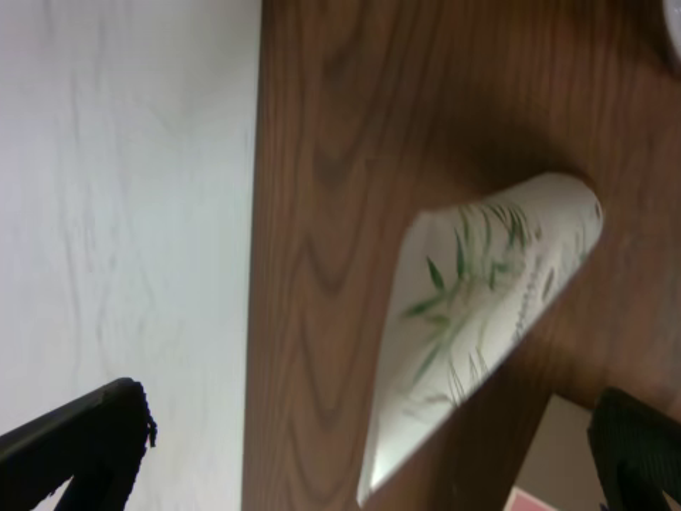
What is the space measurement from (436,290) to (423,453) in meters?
0.315

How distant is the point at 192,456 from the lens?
0.448 m

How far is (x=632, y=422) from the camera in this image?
78 millimetres

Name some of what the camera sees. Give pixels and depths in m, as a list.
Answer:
- leaf-print tube (483, 307): 0.125 m

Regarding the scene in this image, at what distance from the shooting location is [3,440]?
6.9cm

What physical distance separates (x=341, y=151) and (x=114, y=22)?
160 millimetres

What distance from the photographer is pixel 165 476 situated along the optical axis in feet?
1.390

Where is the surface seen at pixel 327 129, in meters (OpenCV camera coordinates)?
(-0.010, -0.093, 0.343)

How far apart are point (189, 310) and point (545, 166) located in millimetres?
290

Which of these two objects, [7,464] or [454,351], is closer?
[7,464]

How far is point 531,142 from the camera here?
0.262 metres

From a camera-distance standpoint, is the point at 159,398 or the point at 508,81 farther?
the point at 159,398

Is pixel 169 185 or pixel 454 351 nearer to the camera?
pixel 454 351

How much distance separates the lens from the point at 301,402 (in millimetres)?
443

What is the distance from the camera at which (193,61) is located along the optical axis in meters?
0.317

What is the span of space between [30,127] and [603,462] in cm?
28.9

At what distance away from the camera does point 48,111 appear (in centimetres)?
25.4

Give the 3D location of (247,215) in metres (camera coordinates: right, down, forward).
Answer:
(-0.081, -0.036, 0.411)
